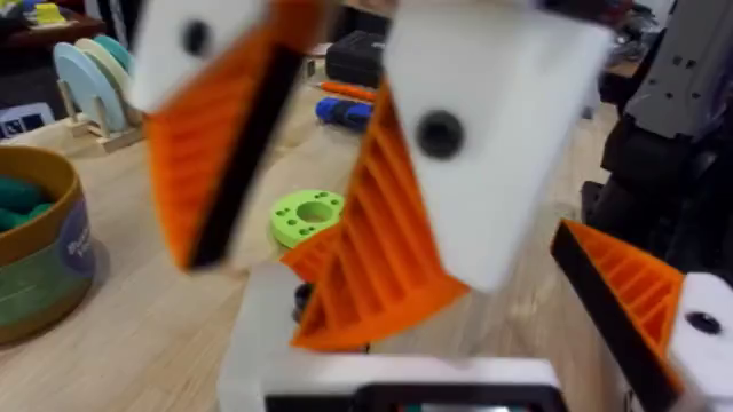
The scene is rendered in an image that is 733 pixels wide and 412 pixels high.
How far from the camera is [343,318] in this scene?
12.4cm

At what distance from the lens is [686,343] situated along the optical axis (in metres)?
0.156

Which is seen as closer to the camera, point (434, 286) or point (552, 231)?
point (434, 286)

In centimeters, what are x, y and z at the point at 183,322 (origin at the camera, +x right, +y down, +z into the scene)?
(-14.4, 8.9, 33.4)

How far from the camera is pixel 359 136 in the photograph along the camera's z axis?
2.061ft

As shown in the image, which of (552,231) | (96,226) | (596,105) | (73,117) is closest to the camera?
(96,226)

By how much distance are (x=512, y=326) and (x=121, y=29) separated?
2.832 meters

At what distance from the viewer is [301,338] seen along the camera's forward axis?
0.454ft

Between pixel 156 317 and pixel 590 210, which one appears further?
pixel 590 210

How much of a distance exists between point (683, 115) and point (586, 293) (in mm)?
302

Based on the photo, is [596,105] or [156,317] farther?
[596,105]

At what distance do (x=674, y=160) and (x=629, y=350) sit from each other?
304 millimetres

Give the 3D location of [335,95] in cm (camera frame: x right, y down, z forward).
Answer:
(-5.1, -20.8, 75.7)

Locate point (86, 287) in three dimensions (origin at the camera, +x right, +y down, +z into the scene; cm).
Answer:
(-22.7, 6.4, 34.2)

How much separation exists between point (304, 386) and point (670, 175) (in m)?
0.410

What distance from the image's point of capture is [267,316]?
0.390ft

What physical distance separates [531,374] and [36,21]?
168.2 centimetres

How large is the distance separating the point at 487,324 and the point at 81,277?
33.3 centimetres

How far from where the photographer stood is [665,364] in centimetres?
15.3

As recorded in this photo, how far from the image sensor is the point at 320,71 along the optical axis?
2.799 feet

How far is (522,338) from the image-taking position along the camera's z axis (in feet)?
1.160

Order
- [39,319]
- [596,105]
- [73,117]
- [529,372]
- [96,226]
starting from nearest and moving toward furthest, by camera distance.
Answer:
[529,372], [39,319], [96,226], [73,117], [596,105]

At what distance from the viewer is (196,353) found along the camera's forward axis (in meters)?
0.312
